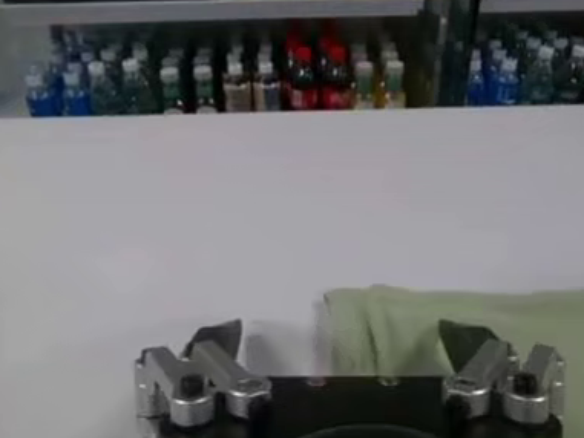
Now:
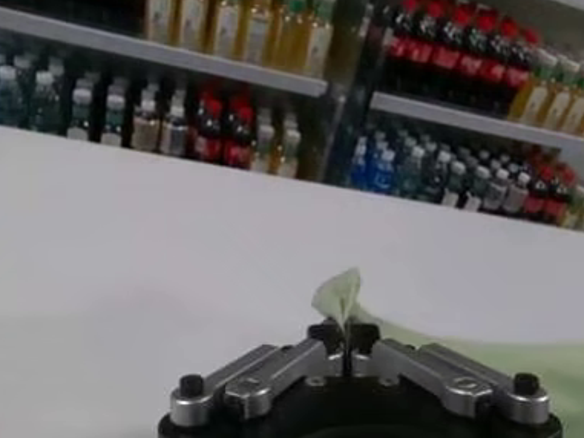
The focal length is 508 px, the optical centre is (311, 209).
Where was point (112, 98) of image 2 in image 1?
[199, 70]
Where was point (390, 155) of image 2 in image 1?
[511, 64]
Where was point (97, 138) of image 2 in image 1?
[194, 115]
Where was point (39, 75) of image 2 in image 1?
[125, 64]
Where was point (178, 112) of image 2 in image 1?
[267, 69]
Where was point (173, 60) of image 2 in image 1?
[251, 13]
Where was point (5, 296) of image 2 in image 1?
[72, 328]
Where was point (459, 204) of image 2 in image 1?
out of view
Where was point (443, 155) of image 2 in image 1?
[578, 50]
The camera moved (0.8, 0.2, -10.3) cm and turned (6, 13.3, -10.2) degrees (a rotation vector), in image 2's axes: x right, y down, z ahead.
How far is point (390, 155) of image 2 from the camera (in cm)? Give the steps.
Same point in image 1: (511, 64)
Lens distortion: small
Without the rotation = (511, 64) rotated by (-6, -13.3, 10.2) degrees = (398, 152)
Disparity in x = 398 − 390 = 8 px, too small to triangulate
Estimated depth ≈ 135.4 cm
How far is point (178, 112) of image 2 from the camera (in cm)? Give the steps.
Same point in image 1: (267, 69)
Lens distortion: small
Without the rotation = (267, 69) rotated by (-6, -13.3, 10.2) degrees = (169, 104)
Disparity in x = 169 − 178 = -9 px, too small to triangulate
Estimated depth ≈ 120.0 cm
